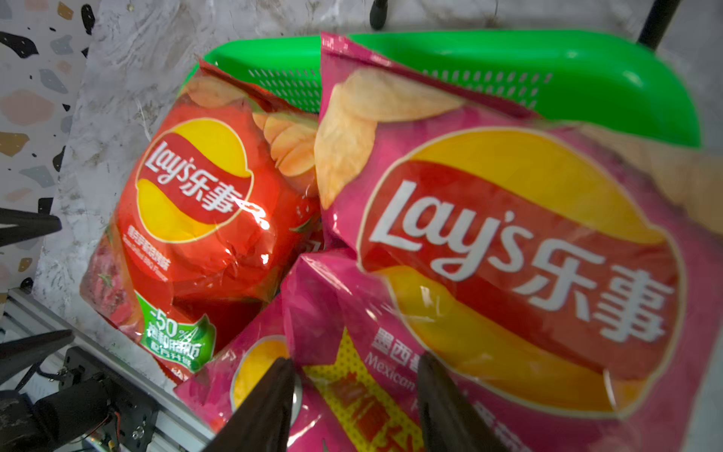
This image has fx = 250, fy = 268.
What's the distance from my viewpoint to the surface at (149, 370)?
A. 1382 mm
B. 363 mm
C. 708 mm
B
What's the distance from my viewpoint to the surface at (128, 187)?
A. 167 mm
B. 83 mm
A
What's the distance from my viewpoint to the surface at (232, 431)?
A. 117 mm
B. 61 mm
B
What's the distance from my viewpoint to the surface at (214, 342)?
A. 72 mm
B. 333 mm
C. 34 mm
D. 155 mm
D
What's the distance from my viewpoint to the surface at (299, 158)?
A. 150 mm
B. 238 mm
A
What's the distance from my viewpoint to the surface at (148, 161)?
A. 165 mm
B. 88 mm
A
